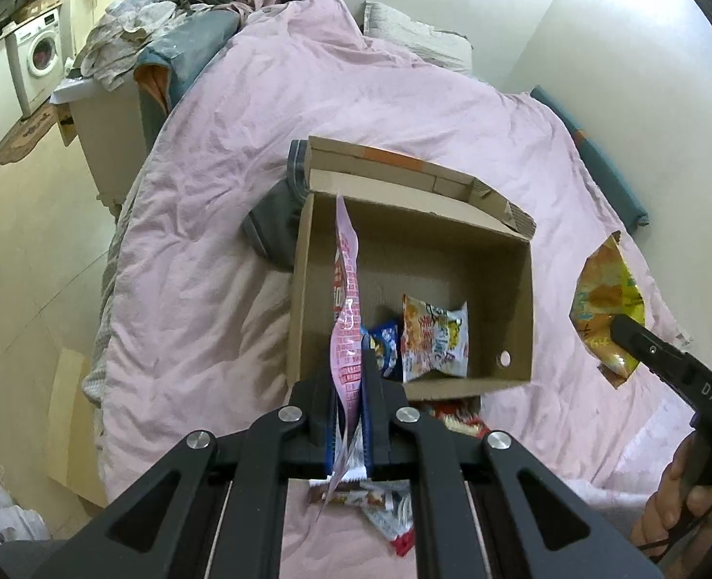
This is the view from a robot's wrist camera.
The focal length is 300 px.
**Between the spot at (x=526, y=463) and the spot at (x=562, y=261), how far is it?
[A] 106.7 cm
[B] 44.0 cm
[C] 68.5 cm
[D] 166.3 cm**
C

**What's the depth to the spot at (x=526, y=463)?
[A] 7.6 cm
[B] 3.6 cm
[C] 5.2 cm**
C

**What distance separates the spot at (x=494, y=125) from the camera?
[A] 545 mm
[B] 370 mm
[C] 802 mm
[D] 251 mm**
C

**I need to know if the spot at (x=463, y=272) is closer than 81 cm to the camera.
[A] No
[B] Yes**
B

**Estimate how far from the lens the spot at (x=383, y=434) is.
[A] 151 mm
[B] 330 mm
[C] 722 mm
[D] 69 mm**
D

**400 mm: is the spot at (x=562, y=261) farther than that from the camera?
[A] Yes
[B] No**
A

